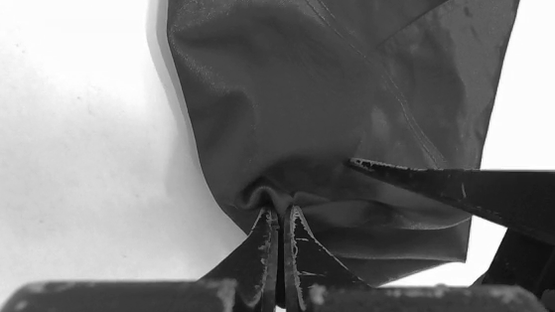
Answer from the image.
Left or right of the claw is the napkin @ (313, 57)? right
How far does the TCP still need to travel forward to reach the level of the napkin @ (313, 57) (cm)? 7.1
